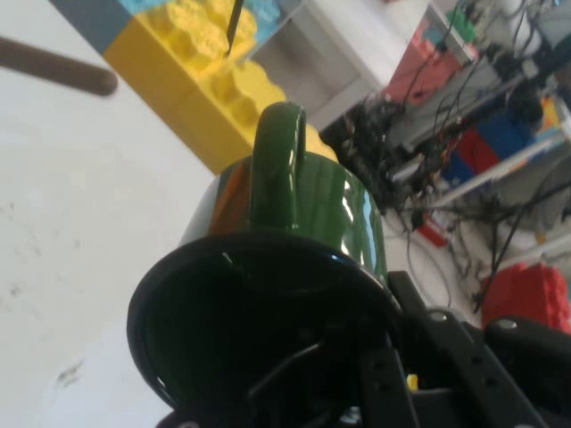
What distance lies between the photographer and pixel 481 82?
1.60 meters

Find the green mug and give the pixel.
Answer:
[294,258]

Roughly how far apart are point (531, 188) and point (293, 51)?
1.24 meters

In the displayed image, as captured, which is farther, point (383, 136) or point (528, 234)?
point (528, 234)

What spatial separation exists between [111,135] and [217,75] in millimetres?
342

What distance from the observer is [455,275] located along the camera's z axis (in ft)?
7.73

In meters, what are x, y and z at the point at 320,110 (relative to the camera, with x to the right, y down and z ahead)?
(0.081, -0.244, 1.271)

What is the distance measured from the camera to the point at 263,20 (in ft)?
3.32

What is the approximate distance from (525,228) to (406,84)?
2.985ft

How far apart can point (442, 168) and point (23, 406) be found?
1.69 metres

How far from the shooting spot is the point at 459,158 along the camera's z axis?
2446 millimetres

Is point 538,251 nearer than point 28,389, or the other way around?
point 28,389

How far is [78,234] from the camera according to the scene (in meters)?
0.47

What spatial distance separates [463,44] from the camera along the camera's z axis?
205.8 centimetres

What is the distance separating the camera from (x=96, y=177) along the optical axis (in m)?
0.51

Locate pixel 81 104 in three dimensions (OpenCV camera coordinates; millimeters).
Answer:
(-204, -109, 543)

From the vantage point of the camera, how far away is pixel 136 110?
59.5cm

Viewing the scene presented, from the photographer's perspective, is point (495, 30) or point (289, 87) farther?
point (289, 87)
